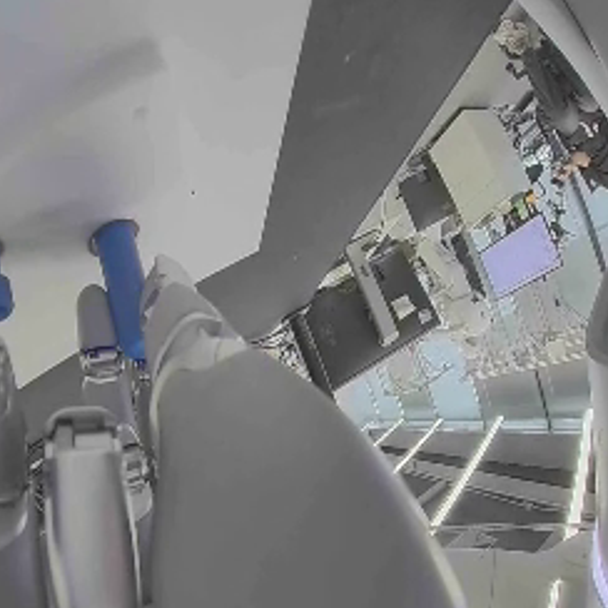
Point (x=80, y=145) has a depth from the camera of eighty-two millimetres.
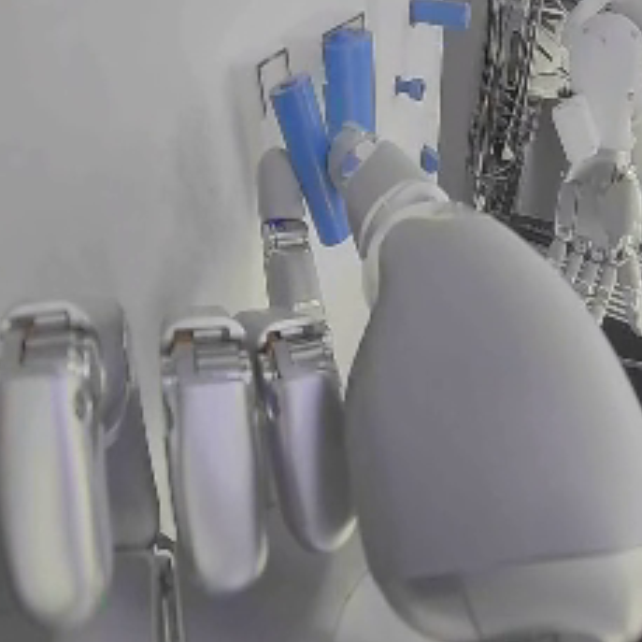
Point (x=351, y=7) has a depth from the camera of one hundred seventy-six millimetres.
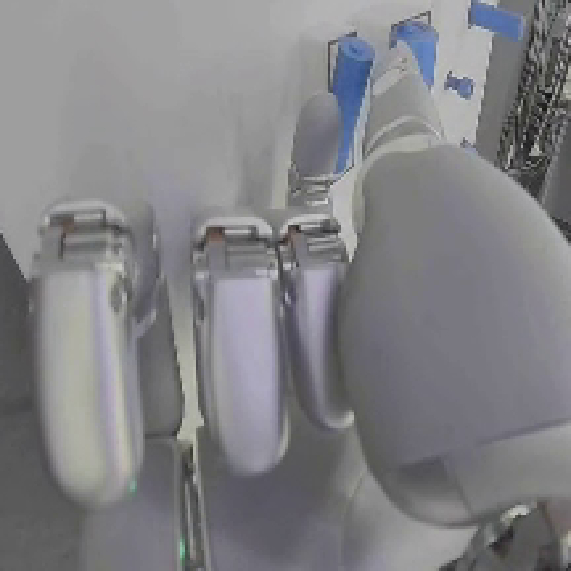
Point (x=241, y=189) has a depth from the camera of one hundred thirty-eight millimetres.
